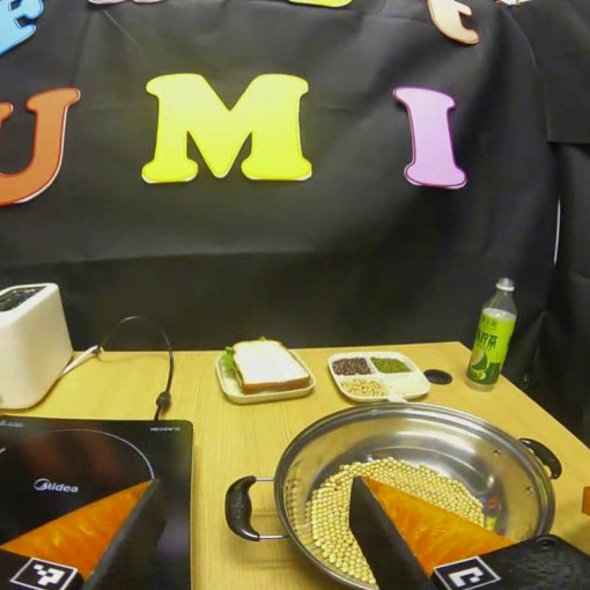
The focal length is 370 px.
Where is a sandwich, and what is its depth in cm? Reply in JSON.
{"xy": [266, 368], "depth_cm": 56.1}
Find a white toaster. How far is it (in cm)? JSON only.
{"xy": [12, 343], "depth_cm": 42.6}
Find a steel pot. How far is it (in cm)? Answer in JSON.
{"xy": [454, 443], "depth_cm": 35.1}
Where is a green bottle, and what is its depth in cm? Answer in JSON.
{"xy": [491, 337], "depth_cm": 49.8}
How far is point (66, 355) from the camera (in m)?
0.603
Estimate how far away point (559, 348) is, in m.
0.758
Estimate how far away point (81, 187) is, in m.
0.636
